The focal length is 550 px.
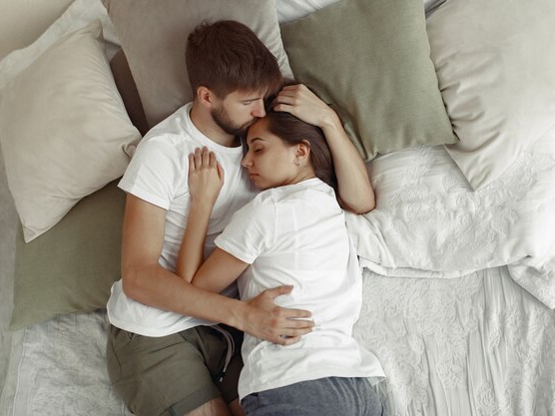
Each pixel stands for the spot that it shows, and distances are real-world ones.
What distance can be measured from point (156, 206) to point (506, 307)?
947 mm

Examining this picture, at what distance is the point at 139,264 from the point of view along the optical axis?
137 centimetres

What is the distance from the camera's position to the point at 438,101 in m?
1.52

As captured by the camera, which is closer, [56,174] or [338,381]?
[338,381]

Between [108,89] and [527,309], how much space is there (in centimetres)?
131

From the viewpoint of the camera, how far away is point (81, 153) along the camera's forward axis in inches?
60.7

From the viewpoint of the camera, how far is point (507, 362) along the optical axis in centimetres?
136

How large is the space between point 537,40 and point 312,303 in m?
0.93

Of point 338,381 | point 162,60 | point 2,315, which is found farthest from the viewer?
point 2,315

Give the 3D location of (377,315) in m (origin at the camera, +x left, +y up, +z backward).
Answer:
(-0.27, -0.29, -1.50)

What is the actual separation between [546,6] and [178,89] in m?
1.06

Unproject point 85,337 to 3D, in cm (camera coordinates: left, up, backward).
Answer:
(55, -37, -157)

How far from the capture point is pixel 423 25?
1.55m

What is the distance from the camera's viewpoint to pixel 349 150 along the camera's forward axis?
1.53 meters

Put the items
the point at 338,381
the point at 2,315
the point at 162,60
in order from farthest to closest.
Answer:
the point at 2,315 → the point at 162,60 → the point at 338,381

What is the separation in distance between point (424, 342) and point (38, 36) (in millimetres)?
1684

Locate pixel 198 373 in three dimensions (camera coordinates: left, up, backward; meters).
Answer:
(0.20, -0.42, -1.40)

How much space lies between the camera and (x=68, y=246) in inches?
62.0

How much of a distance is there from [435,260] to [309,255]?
38 cm

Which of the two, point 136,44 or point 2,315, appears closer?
point 136,44

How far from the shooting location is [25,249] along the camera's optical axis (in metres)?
1.62

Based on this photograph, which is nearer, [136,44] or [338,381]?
[338,381]

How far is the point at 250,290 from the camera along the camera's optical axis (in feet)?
4.62
